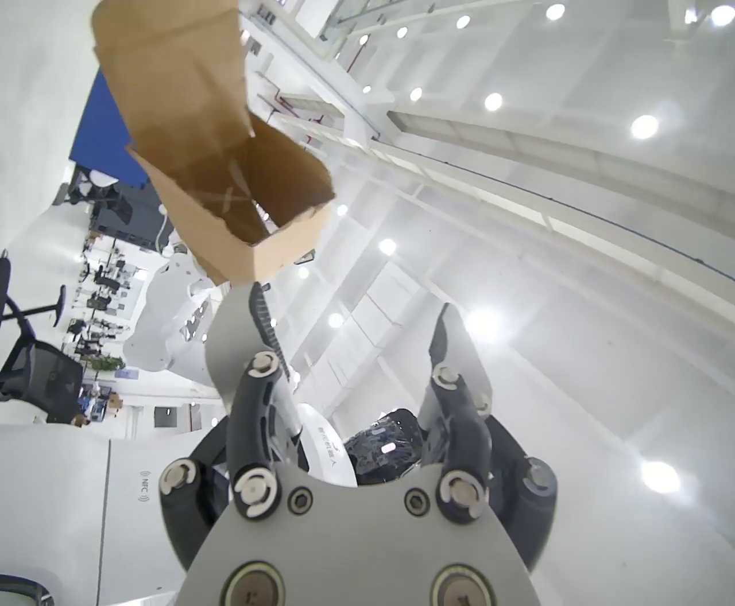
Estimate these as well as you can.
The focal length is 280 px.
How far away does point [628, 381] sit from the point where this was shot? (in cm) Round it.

Approximately 368 cm.

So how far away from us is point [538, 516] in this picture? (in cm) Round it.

That's 6 cm.

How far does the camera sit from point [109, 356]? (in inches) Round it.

Point [109, 356] sits about 253 in away.

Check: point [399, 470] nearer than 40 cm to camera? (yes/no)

no

